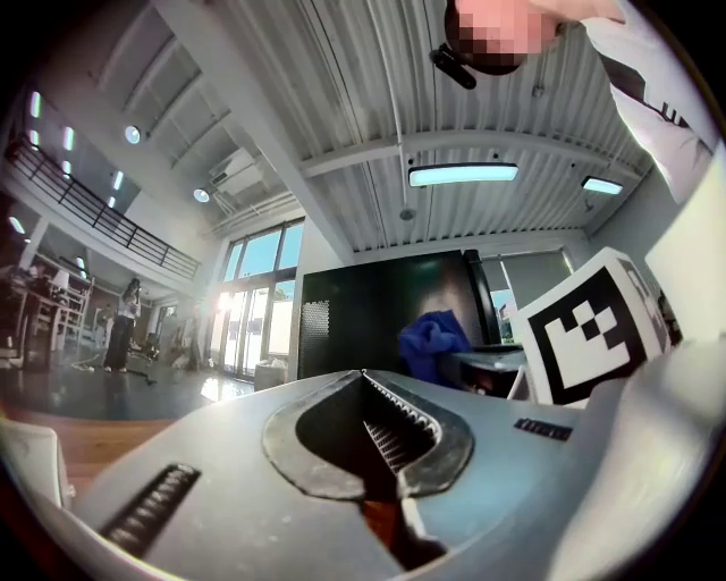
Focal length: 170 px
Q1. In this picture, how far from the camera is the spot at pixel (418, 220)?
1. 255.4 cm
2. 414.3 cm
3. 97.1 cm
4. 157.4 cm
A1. 1

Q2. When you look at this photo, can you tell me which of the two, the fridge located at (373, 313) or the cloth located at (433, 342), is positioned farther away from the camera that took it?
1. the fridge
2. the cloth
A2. 1

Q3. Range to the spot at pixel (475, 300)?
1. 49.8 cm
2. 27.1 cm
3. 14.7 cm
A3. 2

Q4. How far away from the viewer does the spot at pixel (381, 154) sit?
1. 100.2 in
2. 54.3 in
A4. 2

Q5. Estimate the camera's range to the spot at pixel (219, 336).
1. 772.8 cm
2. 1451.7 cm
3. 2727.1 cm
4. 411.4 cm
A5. 4

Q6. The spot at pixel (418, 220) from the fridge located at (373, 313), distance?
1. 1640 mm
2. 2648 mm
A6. 2

